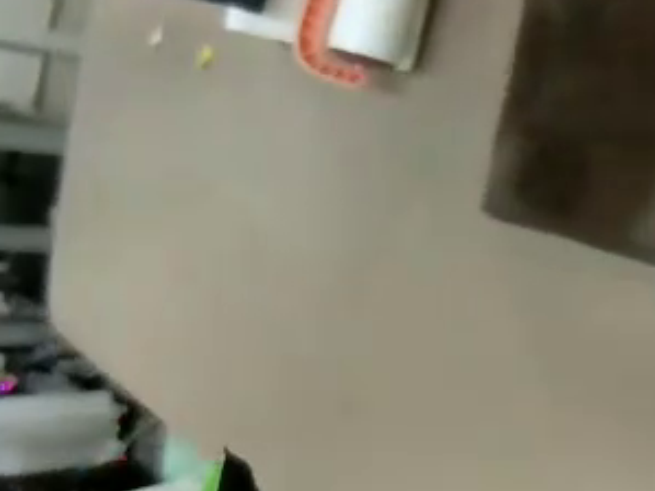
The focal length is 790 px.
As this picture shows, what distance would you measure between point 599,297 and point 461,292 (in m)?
0.09

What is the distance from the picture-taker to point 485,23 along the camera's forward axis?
448mm

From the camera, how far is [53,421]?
2.26 metres

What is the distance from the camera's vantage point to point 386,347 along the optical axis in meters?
0.50

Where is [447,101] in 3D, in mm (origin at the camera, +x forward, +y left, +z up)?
(466, -70, 85)

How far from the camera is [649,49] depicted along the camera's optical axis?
0.36 m

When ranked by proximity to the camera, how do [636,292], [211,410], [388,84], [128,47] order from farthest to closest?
[128,47] → [211,410] → [388,84] → [636,292]

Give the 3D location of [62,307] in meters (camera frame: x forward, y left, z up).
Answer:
(0.841, 0.290, -0.068)

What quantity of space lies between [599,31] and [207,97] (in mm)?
355

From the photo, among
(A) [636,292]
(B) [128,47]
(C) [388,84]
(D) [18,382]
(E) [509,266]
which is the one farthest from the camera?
(D) [18,382]

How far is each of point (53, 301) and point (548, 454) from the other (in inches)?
24.32

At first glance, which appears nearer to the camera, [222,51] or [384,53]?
[384,53]

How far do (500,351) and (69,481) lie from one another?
2206 millimetres

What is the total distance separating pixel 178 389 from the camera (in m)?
0.67

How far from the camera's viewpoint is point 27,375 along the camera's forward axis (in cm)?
237.0

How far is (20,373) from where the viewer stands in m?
2.35

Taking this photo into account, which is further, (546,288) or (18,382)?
(18,382)

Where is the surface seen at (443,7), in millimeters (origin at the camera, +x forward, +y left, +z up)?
(470, -69, 145)

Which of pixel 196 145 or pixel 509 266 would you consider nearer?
pixel 509 266

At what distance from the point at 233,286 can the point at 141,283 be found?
0.460ft

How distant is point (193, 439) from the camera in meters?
0.65

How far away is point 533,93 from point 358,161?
14.0cm

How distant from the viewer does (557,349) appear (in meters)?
0.41
